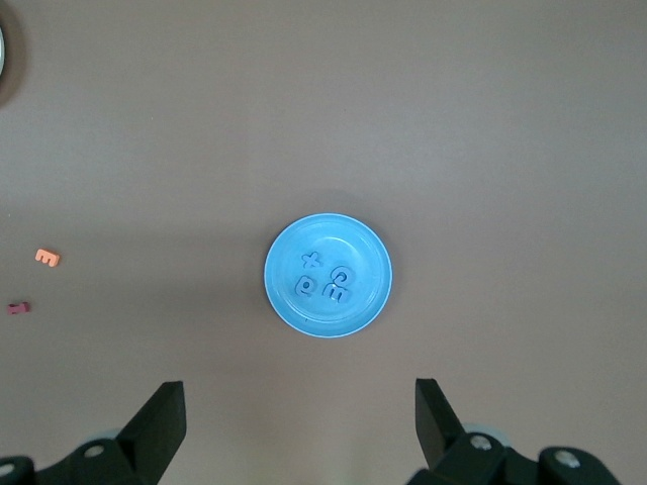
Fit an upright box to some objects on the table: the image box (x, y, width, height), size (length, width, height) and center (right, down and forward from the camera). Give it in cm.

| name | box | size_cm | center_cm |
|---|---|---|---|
| blue plate | [265, 213, 127, 124] | [19.2, 19.1, 1.8] | [0.8, 5.3, 61.9] |

